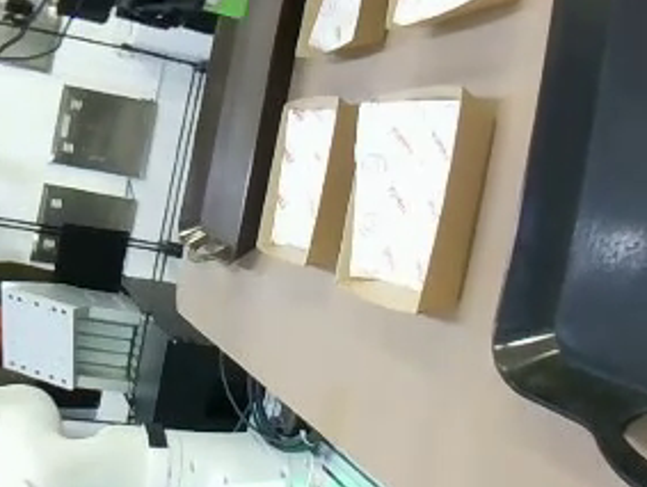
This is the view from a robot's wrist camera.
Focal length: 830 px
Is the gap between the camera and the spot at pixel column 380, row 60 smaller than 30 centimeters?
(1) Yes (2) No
(2)

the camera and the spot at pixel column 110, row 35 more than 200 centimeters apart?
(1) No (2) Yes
(2)

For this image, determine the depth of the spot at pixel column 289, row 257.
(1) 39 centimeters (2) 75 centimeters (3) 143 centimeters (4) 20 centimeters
(2)

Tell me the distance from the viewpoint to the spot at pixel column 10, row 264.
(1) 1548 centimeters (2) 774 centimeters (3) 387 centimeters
(3)

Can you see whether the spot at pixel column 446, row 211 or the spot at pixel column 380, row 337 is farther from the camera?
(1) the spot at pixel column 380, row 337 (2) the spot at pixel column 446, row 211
(1)

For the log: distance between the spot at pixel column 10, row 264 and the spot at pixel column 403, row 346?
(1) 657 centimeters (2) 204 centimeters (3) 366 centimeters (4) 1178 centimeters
(3)

